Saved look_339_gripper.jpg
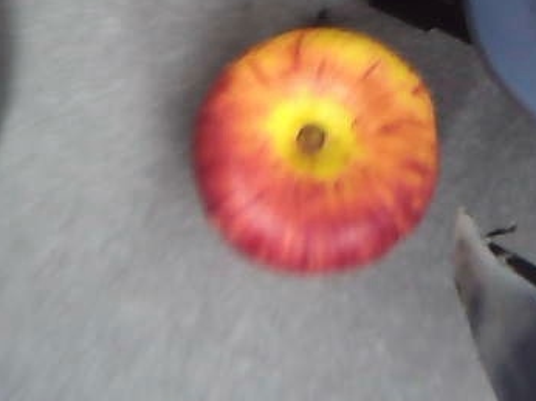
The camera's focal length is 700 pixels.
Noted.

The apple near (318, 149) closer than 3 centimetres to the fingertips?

No.

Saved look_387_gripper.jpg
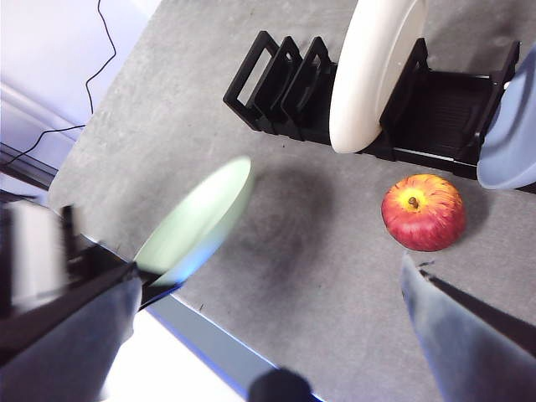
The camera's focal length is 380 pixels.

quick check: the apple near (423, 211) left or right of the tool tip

right

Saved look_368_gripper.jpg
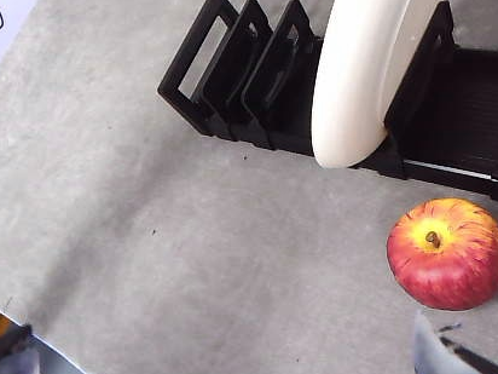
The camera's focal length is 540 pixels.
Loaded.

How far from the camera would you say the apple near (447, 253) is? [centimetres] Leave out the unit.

33.8

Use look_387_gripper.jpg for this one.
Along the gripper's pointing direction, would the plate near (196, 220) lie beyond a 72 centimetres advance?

No.

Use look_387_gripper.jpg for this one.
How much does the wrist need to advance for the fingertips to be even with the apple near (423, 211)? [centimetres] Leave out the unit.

19.7

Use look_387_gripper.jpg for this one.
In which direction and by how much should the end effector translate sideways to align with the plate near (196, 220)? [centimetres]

left 9.4

